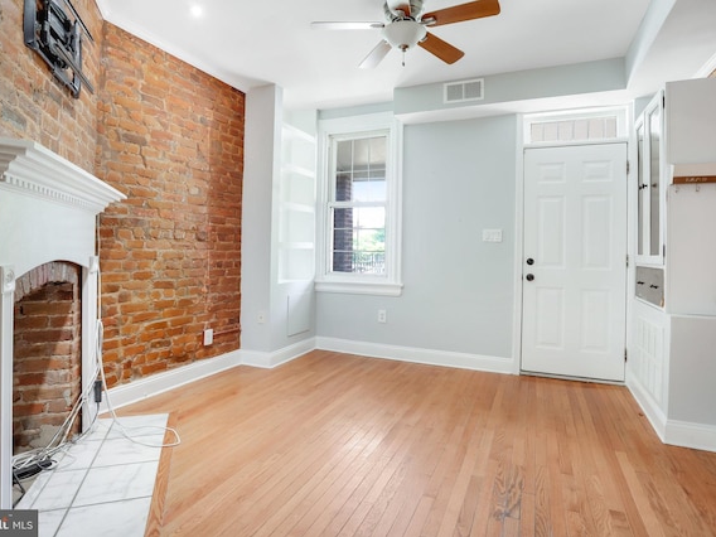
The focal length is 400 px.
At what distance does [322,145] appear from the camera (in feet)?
14.5

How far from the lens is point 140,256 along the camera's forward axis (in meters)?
2.81

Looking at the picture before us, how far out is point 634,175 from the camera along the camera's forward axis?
129 inches

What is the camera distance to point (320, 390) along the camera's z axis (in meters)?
3.13

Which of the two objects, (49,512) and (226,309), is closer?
(49,512)

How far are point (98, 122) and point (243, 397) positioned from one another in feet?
6.76

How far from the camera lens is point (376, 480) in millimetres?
1872

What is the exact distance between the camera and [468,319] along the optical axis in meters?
3.81

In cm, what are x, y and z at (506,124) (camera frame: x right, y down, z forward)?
(134, -130, 367)

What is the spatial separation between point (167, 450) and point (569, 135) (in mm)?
3878

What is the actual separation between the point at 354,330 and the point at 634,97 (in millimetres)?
3195

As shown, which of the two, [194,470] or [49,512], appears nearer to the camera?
[49,512]

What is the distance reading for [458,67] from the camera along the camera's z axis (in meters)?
3.31

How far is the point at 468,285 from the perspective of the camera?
3.81 meters

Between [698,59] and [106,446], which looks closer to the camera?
[106,446]

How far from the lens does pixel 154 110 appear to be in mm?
2895

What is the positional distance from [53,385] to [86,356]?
207 millimetres

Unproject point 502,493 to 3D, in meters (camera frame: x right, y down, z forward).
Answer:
(0.63, 0.99, 1.78)

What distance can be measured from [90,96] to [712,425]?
4.03 meters

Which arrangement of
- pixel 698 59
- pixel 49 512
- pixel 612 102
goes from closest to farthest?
pixel 49 512 → pixel 698 59 → pixel 612 102

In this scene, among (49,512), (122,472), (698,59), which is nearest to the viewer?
(49,512)

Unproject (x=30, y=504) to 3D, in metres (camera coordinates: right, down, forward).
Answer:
(-1.32, 0.95, 1.62)

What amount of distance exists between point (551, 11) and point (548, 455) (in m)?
2.60
